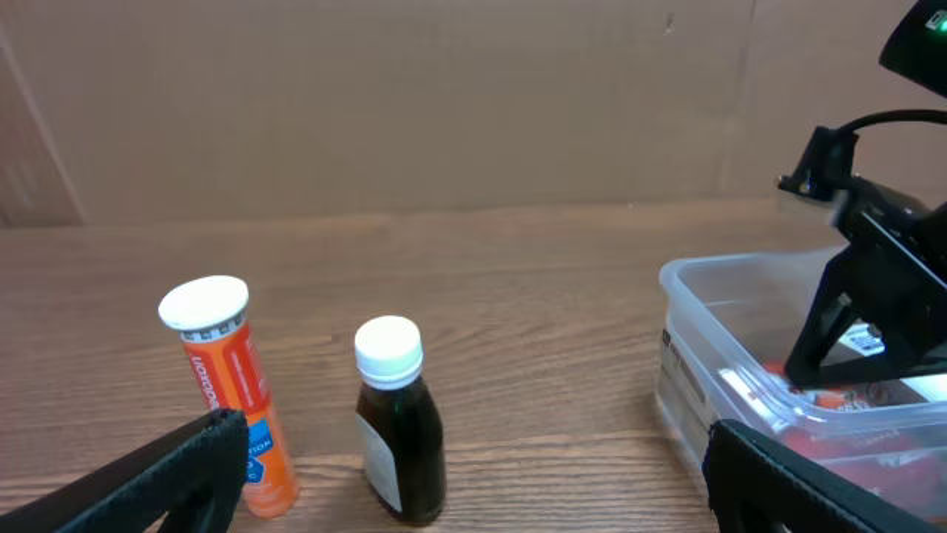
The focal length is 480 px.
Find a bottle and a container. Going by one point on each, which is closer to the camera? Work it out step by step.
Bottle: pixel (395, 412), depth ≈ 21.9 cm
Container: pixel (201, 310), depth ≈ 19.5 cm
Depths: 19.5 < 21.9
Closer: container
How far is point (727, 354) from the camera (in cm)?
24.3
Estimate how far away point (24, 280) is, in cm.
47.5
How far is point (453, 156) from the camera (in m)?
0.586
